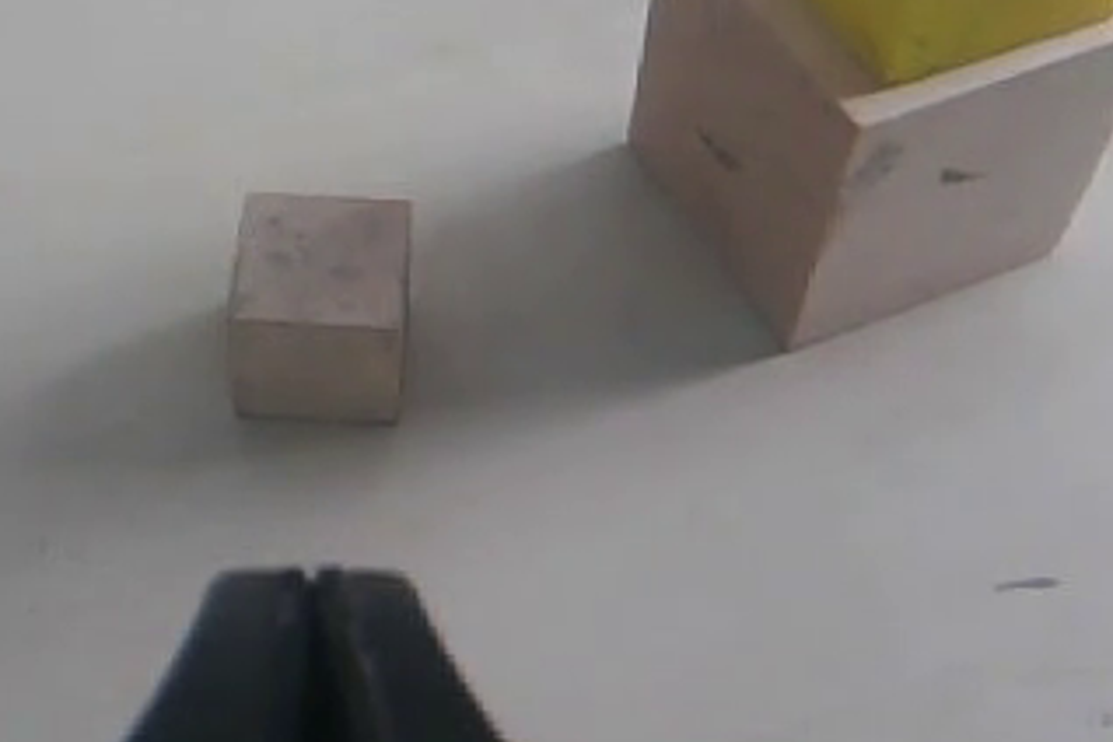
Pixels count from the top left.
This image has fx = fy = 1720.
Of the left or right border of the picture, which does the smallest cube @ (320, 285) sit away from? Format: JSON
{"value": "right"}
If the smallest cube @ (320, 285) were dragged vertically to the bottom of the photo, would the bottom-right quarter contain it? Format: JSON
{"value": "no"}
